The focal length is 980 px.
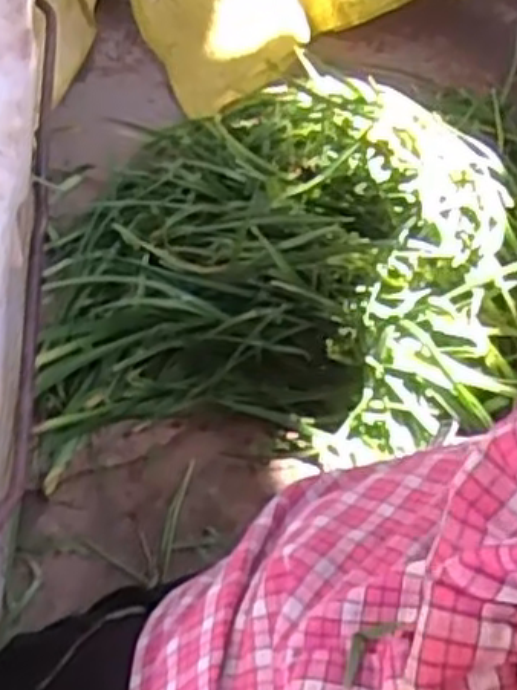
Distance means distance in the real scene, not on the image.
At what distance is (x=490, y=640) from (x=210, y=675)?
0.637 ft

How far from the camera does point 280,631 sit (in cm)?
37.8

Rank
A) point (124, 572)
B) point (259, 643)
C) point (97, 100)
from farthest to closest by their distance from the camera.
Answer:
1. point (97, 100)
2. point (124, 572)
3. point (259, 643)

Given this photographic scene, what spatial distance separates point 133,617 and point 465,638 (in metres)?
0.395

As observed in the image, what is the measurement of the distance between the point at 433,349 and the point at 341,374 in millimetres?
79

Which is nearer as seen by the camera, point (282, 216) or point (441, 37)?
point (282, 216)

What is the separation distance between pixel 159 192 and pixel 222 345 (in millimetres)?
173

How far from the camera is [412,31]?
103.4cm

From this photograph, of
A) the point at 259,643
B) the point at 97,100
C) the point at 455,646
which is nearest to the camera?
the point at 455,646

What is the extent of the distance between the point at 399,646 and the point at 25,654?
33.6 centimetres

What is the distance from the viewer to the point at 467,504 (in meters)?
0.271

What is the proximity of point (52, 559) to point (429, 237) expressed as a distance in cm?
38.2

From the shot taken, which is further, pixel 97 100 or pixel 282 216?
pixel 97 100

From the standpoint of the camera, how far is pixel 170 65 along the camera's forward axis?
101.6 centimetres

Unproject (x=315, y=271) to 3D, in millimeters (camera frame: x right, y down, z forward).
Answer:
(47, -60, 795)

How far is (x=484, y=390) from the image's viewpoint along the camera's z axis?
0.792 metres

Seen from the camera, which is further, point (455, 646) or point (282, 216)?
point (282, 216)

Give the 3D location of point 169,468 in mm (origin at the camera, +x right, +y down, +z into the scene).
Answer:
(-73, 100, 823)

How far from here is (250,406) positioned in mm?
821

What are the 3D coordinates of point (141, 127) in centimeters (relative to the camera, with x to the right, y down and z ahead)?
(-11.7, -21.6, 96.3)

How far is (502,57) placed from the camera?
3.422ft

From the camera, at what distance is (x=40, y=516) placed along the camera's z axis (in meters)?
0.789

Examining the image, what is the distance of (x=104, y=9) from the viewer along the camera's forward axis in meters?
1.041
